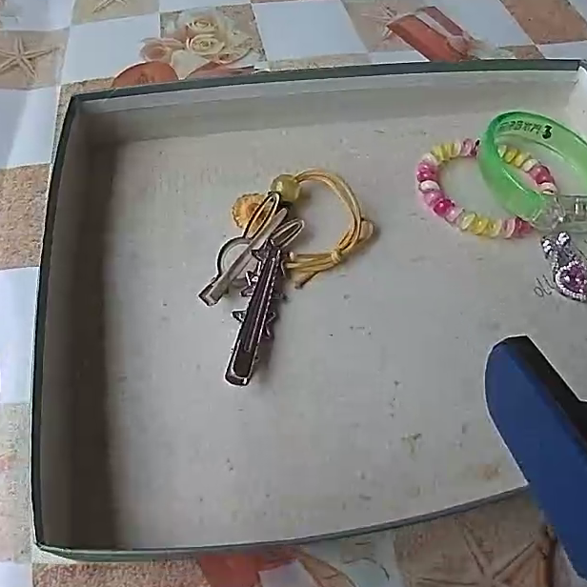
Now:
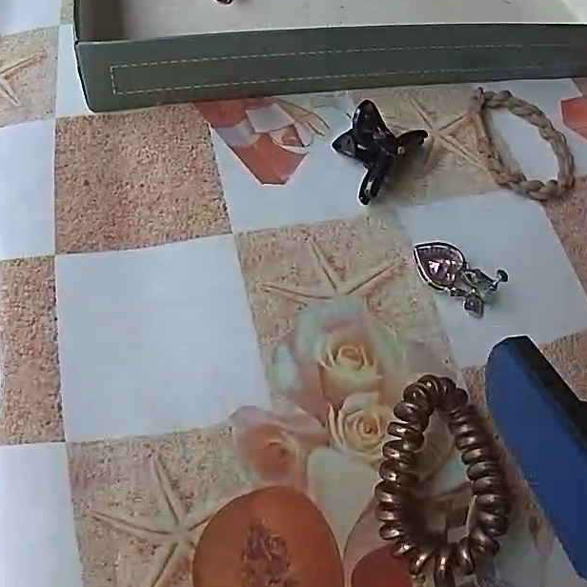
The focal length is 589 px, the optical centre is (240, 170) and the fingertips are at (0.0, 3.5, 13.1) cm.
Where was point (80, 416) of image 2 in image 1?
out of view
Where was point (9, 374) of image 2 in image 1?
out of view
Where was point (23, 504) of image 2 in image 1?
out of view
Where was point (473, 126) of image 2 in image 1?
[534, 571]
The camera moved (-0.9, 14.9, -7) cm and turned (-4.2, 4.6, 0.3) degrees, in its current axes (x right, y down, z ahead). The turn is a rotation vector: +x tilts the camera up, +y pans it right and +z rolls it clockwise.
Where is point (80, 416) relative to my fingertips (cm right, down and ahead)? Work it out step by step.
Match in image 1: out of view, so can't triangulate
Depth by eye: about 16.3 cm
Right of the camera: about -4.8 cm
Down from the camera: about 7.5 cm
From the fingertips = (right, down, depth) - fingertips = (-4.8, 7.5, 16.3) - (0.0, 3.5, 13.1) = (-4.8, 4.0, 3.2) cm
Would the fingertips close on that exact spot? no
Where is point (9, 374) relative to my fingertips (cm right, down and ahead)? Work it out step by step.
Match in image 1: out of view, so can't triangulate
Depth by eye: about 16.9 cm
Right of the camera: about -7.3 cm
Down from the camera: about 6.4 cm
From the fingertips = (right, down, depth) - fingertips = (-7.3, 6.4, 16.9) - (0.0, 3.5, 13.1) = (-7.3, 2.9, 3.8) cm
Would the fingertips close on that exact spot? no
